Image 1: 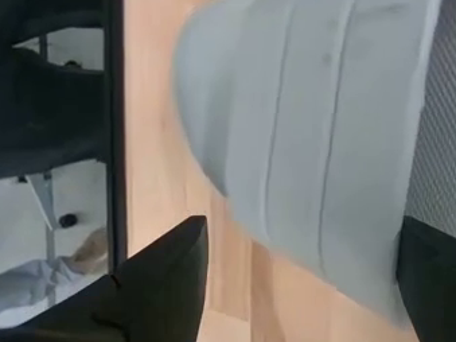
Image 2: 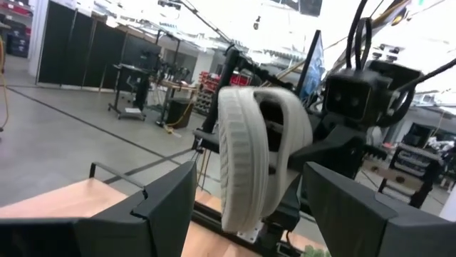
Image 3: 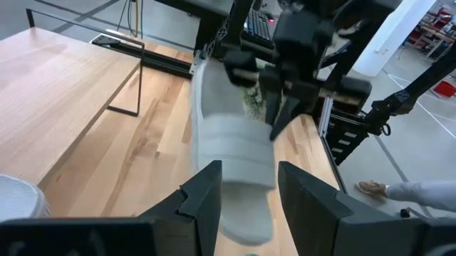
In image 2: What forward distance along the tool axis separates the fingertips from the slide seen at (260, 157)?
3 cm.
